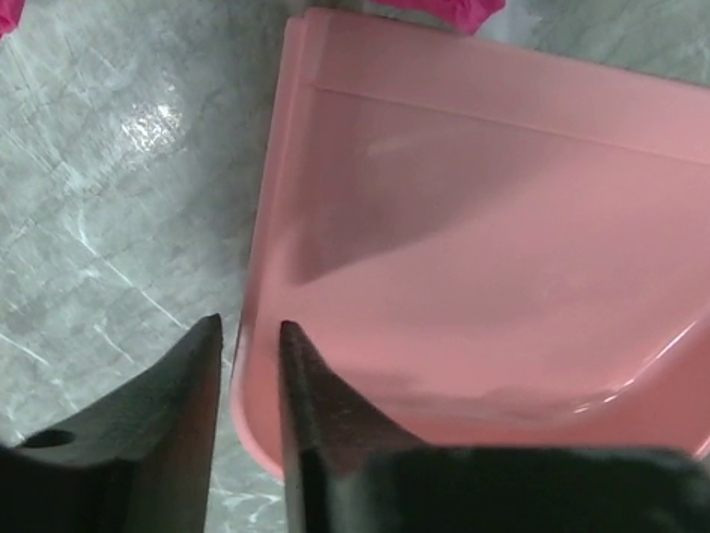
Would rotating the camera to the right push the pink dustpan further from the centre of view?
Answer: no
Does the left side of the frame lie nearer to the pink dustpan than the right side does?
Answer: no
